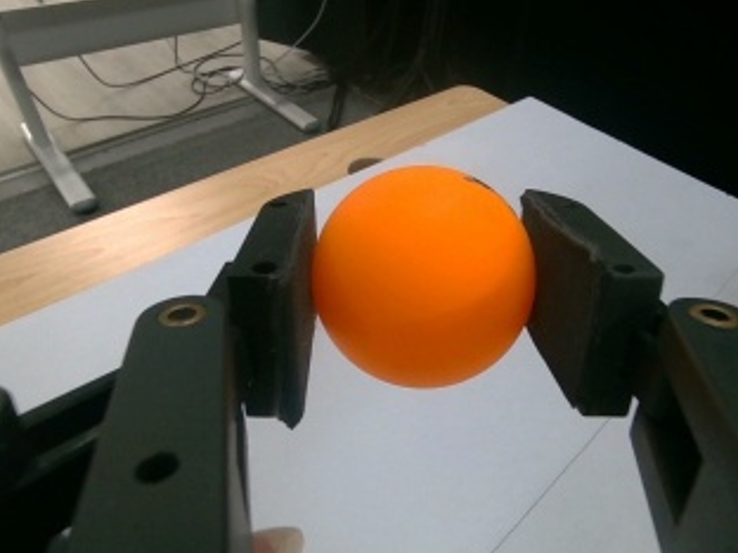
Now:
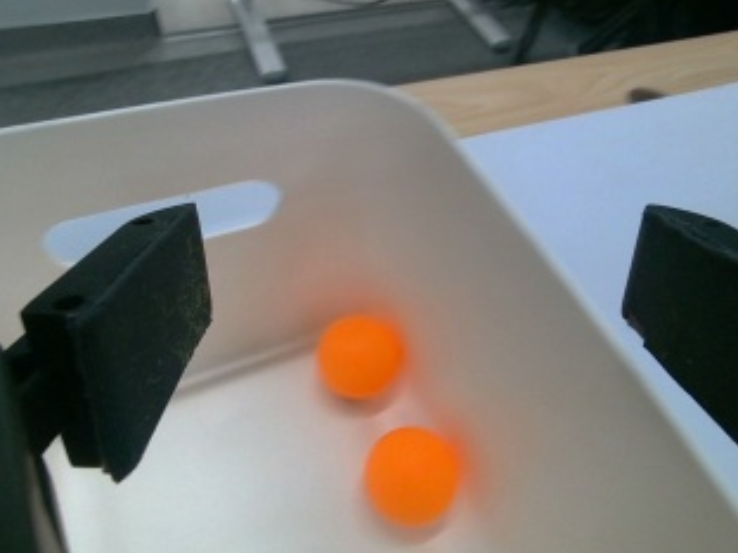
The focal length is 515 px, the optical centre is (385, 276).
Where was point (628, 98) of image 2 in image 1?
[348, 170]
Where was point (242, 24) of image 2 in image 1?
[41, 161]
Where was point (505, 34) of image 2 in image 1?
[310, 117]
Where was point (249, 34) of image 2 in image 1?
[49, 169]
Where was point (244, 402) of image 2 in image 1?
out of view
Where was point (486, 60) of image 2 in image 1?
[300, 143]
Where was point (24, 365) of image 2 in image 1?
on the gripper
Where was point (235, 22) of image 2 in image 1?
[34, 160]
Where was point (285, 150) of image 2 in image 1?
out of view
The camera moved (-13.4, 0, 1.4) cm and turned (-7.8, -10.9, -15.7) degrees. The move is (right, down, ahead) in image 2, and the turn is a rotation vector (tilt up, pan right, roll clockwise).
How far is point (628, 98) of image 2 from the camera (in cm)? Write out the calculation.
Same point in image 1: (348, 170)
Lens distortion: small
Without the rotation = (348, 170) rotated by (7.8, 10.9, 15.7) degrees = (487, 101)
Parallax in x = 487 - 628 = -141 px
Pixels from centre = 487 - 385 = 102 px
Depth = (focal length × move right - pixels from centre × move ahead) / parallax = (515 × (-13.4) - 102 × 1.4) / (-141) = (-6901 - 142.8) / (-141) = -7043.8 / (-141) = 50.0 cm
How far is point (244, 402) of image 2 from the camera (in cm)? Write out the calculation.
Same point in image 1: out of view, so can't triangulate
Depth by eye ≈ 25.1 cm
